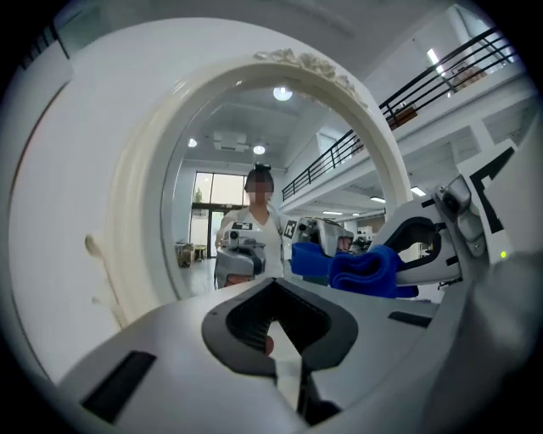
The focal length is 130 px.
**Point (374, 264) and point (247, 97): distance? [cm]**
They're about 520.8 centimetres apart.

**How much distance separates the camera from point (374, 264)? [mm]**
I'd say 88 millimetres.

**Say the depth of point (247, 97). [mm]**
About 3317 millimetres from the camera.

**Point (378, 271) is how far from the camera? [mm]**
Maybe 82 millimetres.

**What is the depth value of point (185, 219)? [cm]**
543.8 centimetres, roughly.

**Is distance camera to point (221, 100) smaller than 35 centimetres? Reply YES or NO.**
YES

